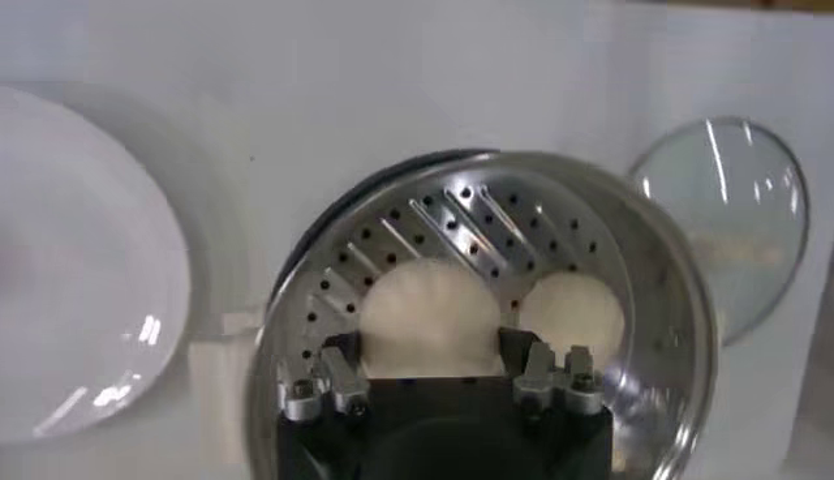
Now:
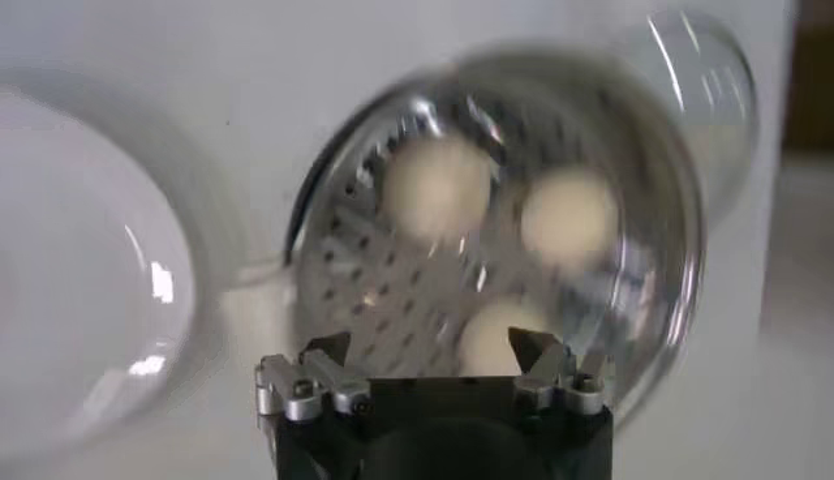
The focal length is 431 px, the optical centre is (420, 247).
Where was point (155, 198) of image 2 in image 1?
[165, 223]
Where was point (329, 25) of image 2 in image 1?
[359, 79]
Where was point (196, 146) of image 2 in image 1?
[213, 178]
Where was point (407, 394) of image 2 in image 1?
on the gripper
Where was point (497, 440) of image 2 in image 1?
on the gripper
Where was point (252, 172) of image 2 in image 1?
[263, 209]
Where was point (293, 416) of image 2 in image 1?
on the gripper
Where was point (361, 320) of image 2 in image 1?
hidden
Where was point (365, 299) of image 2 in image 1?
hidden
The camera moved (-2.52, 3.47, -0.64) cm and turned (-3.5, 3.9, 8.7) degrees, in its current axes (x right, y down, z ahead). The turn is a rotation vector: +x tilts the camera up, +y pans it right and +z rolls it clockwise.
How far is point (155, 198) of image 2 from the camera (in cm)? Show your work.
Match in image 1: (165, 223)
Lens distortion: small
Corrected for the turn = (165, 223) rotated by (3.5, -3.9, -8.7) degrees = (120, 238)
Parallax in y = 238 - 198 = 40 px
Pixels from centre = 238 - 247 = -9 px
Depth = (focal length * move down - pixels from centre * move ahead) / parallax = (431 * 3.47 - (-9) * (-0.64)) / 40 = (1495.57 - 5.76) / 40 = 1489.81 / 40 = 37.2 cm
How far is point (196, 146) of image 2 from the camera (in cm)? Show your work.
Match in image 1: (213, 178)
Lens distortion: small
Corrected for the turn = (213, 178) rotated by (3.5, -3.9, -8.7) degrees = (163, 184)
Parallax in y = 184 - 146 = 38 px
Pixels from centre = 184 - 247 = -63 px
Depth = (focal length * move down - pixels from centre * move ahead) / parallax = (431 * 3.47 - (-63) * (-0.64)) / 38 = (1495.57 - 40.32) / 38 = 1455.25 / 38 = 38.3 cm
